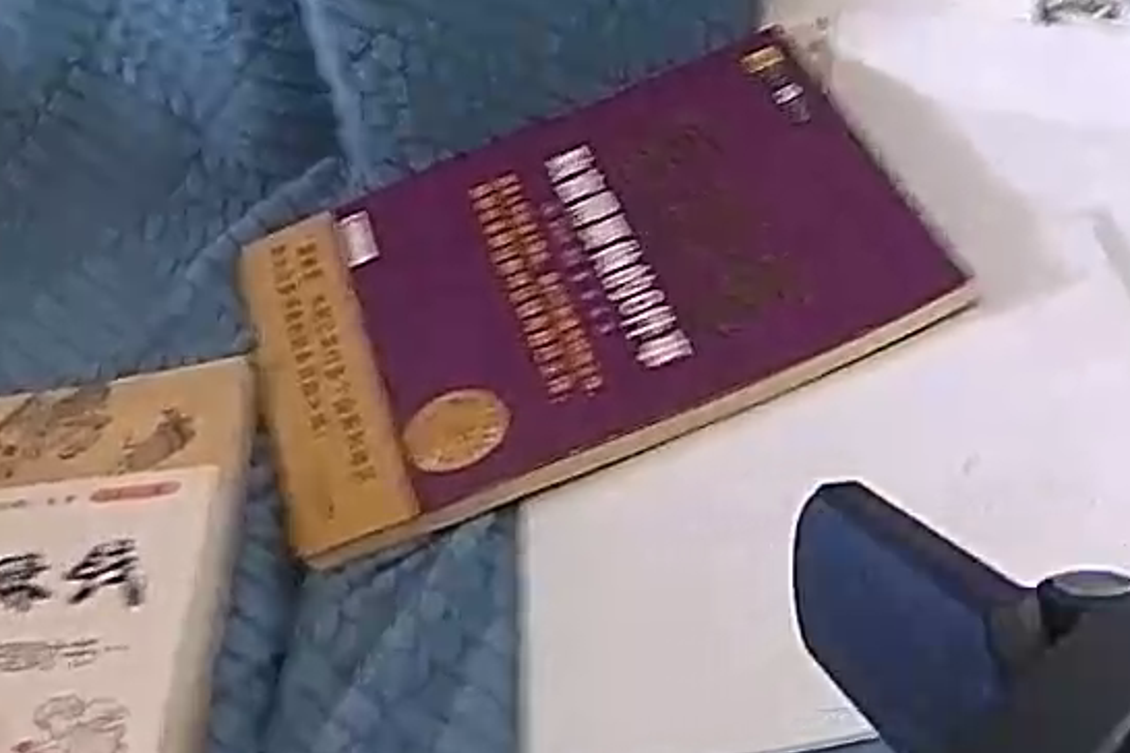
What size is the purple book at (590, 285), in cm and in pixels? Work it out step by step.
Actual span ≈ 21.2 cm
Edges: (267, 419), (878, 167)
Apparent span = √((878 − 267)² + (419 − 167)²) = 661 px
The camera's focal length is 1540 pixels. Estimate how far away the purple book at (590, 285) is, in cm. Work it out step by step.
Depth = focal length × actual span ÷ apparent span = 1540 × 21.2 ÷ 661 = 49.4 cm
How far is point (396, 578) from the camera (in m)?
0.427
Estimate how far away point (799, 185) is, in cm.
48.4
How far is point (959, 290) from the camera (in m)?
0.427
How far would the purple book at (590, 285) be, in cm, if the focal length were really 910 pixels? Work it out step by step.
Depth = focal length × actual span ÷ apparent span = 910 × 21.2 ÷ 661 = 29.2 cm
